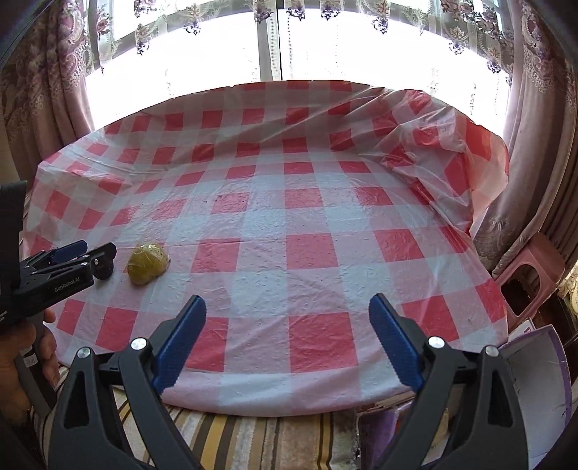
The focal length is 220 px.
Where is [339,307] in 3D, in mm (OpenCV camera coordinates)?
(49, 66, 202)

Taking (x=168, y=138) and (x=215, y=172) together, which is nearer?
(x=215, y=172)

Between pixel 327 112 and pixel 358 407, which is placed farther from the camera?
pixel 327 112

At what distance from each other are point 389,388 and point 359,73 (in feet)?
2.386

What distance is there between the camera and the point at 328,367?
0.160 metres

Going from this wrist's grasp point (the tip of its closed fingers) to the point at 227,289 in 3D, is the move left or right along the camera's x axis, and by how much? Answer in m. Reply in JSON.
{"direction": "left", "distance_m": 0.065}

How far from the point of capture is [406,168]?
35.7cm

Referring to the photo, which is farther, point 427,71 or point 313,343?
point 427,71

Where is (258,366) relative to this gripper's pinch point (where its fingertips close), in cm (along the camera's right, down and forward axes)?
(-2.6, 7.1, 3.5)

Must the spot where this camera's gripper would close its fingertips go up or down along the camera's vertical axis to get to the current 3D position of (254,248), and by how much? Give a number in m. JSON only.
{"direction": "up", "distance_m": 0.024}

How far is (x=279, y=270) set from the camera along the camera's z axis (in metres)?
0.240

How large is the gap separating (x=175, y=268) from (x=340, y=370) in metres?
0.215

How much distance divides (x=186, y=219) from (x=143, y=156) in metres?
0.335

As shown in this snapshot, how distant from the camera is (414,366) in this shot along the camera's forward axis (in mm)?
61

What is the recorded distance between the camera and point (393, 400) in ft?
0.444

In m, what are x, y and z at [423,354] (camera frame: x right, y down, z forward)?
(0.050, 0.043, 0.062)

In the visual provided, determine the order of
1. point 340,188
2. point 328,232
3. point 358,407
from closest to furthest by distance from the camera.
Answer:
1. point 358,407
2. point 328,232
3. point 340,188

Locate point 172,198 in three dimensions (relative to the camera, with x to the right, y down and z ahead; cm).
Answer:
(-21.6, -7.3, 37.1)

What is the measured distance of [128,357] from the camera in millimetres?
56

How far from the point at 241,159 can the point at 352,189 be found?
262mm

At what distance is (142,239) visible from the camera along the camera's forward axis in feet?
0.952

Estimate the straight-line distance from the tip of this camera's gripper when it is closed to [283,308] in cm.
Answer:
8.3

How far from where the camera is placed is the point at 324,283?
0.736 feet

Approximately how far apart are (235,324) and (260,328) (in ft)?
0.078

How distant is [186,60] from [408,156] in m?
0.674

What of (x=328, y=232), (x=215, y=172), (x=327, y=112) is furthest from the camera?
(x=327, y=112)

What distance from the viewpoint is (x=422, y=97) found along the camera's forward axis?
0.950ft
